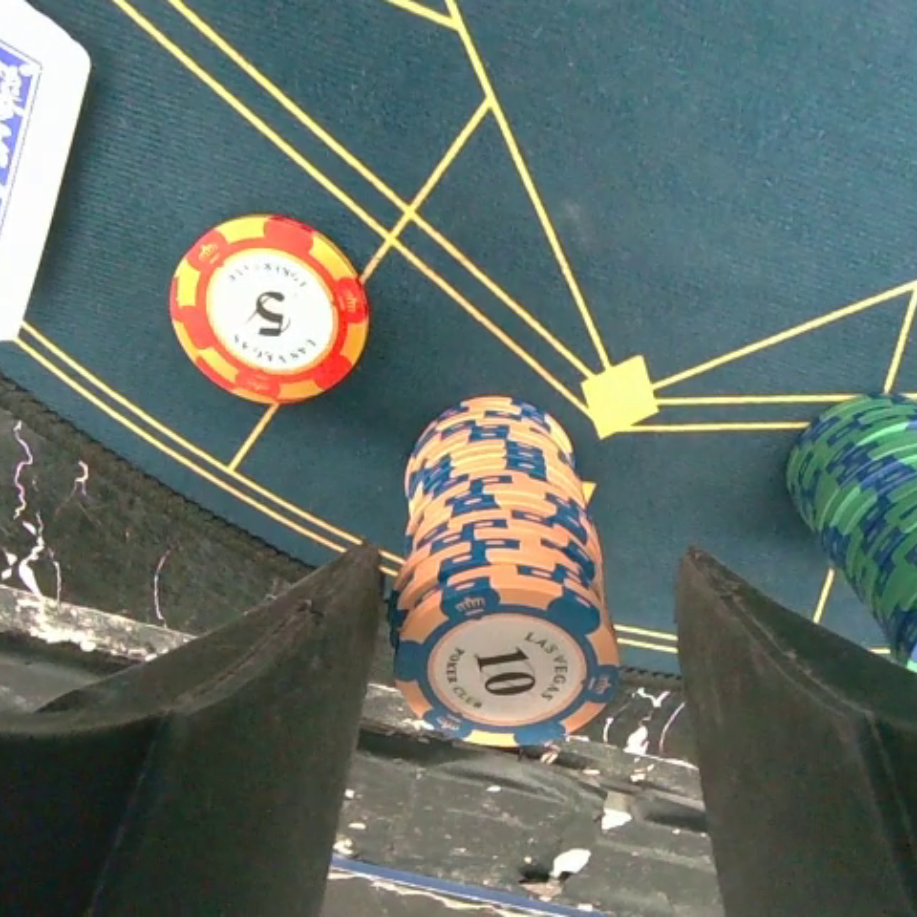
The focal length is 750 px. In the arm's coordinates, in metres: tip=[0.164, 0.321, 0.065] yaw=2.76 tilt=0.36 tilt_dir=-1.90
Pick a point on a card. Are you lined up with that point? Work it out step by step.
Card: at (2, 71)
Where the gripper would land: (524, 565)
Gap right in the picture ≈ -0.092 m
Gap up in the picture ≈ 0.088 m
Picture right, in the arm's axes = (cos(yaw), sin(yaw)) = (cos(2.76), sin(2.76)) = (-0.928, 0.372)
Picture up, in the arm's axes = (-sin(yaw), cos(yaw)) = (-0.372, -0.928)
Move = gap right × picture right + gap up × picture up = -0.092 × (-0.928, 0.372) + 0.088 × (-0.372, -0.928) = (0.053, -0.116) m
Goal = tip + move = (0.164, 0.321) + (0.053, -0.116) = (0.217, 0.205) m
Length of the move = √(0.053² + (-0.116)²) = 0.128 m
Lined up (within 0.02 m)? 0.128 ≥ 0.02, so no
